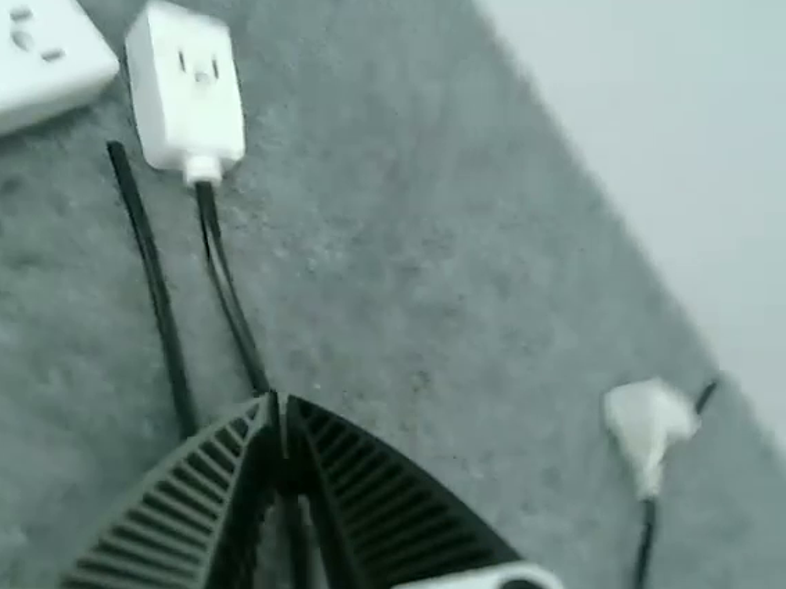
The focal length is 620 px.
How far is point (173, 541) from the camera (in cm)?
8.7
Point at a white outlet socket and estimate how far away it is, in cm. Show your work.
Position in the image: (183, 88)
Endpoints: (132, 97), (238, 84)
Apparent size = √((238 − 132)² + (97 − 84)²) = 107 px
Physical size ≈ 3.2 cm
Depth = focal length × physical size ÷ apparent size = 620 × 3.2 ÷ 107 = 18.5 cm
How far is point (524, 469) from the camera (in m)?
0.271
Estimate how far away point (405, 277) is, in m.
0.258
